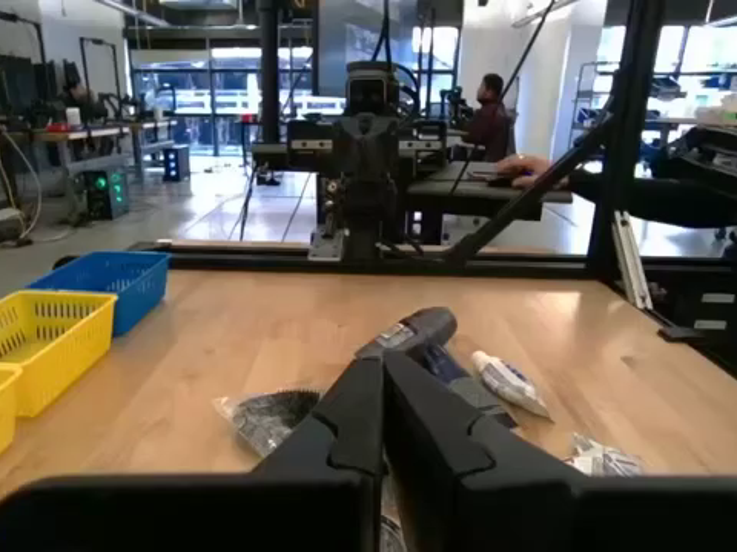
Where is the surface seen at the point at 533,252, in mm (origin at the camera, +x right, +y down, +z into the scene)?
(259, -37, 811)

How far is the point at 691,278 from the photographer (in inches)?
28.55

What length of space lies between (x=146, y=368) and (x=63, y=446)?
11.8 cm

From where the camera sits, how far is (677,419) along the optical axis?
0.425 meters

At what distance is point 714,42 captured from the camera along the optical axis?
12.954ft

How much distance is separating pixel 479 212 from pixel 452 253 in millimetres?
285

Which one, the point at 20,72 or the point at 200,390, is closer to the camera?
the point at 200,390

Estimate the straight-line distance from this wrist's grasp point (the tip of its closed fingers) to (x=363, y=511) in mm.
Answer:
73

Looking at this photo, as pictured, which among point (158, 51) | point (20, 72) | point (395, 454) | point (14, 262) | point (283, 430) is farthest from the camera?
point (158, 51)

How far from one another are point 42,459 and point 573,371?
1.525ft

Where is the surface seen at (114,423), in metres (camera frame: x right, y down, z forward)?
(-0.207, 0.121, 0.386)

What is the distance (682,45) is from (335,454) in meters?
4.932

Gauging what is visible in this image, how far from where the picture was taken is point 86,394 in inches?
16.70

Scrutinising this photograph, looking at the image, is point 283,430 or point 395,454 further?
point 283,430

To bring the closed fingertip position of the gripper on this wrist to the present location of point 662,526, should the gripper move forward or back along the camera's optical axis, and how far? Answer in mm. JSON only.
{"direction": "back", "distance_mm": 72}

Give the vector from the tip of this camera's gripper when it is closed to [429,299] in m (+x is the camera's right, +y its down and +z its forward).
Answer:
(0.076, 0.011, 0.550)

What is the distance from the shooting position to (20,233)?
3.335 metres

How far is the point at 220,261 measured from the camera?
748 mm

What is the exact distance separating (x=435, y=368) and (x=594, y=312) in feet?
0.944

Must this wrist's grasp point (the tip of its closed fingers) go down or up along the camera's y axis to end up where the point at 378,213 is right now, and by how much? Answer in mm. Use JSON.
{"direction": "up", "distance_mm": 113}

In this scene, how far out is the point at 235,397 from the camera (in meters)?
0.429

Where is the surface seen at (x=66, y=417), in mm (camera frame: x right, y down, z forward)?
(-250, 118, 390)

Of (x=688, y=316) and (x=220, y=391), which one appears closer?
(x=220, y=391)

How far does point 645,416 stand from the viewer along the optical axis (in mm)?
427

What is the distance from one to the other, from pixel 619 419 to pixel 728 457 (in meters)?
0.072

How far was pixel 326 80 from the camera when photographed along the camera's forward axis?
3.434ft

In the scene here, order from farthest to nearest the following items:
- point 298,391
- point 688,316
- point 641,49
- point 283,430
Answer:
point 688,316 → point 641,49 → point 298,391 → point 283,430
